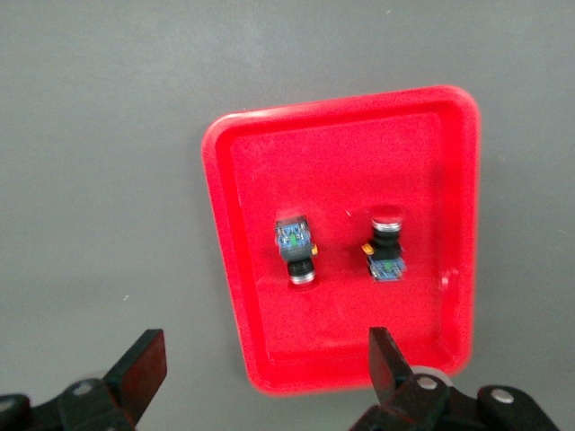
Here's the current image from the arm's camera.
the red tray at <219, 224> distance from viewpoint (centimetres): 35
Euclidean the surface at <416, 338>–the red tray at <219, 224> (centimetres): 28
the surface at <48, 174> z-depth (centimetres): 36
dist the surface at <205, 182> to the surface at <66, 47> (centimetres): 18
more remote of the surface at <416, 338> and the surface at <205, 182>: surface at <416, 338>
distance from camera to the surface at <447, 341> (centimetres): 42
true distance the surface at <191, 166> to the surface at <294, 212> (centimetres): 12
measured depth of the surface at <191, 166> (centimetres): 36
